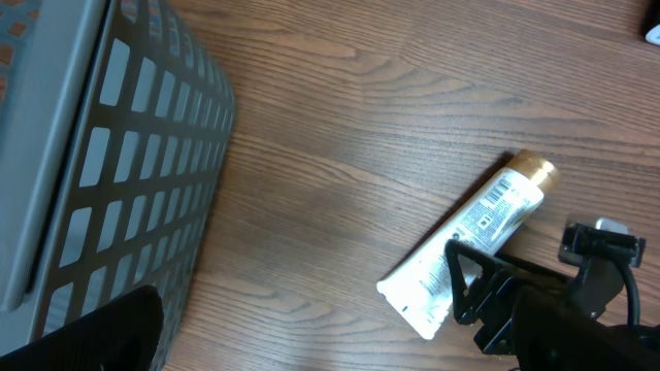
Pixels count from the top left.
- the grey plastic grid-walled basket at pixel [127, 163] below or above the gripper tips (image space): above
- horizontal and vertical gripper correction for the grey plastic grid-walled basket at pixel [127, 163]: left by 10 centimetres, up by 1 centimetre
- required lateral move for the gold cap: right
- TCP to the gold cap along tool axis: 24 centimetres
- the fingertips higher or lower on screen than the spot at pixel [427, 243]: lower
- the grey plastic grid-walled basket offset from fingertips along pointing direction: 8 centimetres
